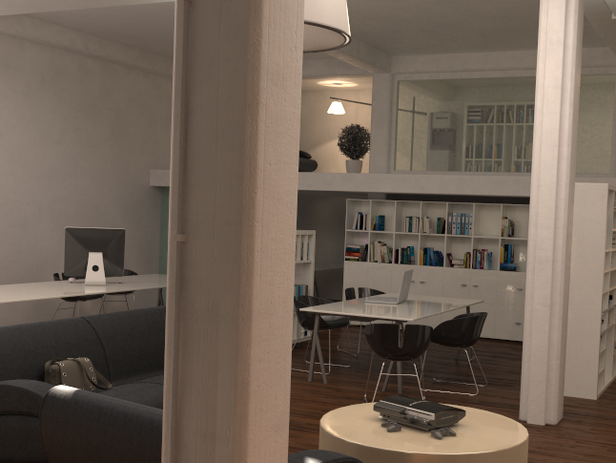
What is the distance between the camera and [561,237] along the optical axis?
29.3ft

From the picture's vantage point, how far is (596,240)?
1033 centimetres

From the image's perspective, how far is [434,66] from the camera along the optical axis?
16.3 meters

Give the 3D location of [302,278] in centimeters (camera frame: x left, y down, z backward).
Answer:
(8, 77, -1397)

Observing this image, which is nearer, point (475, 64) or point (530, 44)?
point (530, 44)

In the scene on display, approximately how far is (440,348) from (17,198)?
7.81 metres

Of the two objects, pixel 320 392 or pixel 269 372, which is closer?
pixel 269 372

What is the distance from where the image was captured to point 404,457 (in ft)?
18.9

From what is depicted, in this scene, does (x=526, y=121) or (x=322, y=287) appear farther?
(x=322, y=287)

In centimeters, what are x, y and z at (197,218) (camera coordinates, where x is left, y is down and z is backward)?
(44, -5, -340)

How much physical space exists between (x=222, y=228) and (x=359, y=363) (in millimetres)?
9374

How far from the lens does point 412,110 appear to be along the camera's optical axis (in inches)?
656

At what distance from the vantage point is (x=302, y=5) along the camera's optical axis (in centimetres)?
358

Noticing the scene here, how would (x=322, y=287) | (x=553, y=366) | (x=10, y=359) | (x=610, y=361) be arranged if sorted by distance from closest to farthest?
(x=10, y=359), (x=553, y=366), (x=610, y=361), (x=322, y=287)

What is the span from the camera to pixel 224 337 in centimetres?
334

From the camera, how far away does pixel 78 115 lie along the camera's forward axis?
16.4 metres

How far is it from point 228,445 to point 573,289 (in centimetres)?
801

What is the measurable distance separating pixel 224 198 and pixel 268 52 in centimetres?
59

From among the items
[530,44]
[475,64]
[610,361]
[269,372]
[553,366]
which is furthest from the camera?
[475,64]

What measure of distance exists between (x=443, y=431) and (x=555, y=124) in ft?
13.5

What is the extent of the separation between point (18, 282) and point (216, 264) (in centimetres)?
1285

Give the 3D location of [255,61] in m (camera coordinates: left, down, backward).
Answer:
(0.20, -0.65, -3.30)

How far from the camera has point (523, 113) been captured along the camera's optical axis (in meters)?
15.6
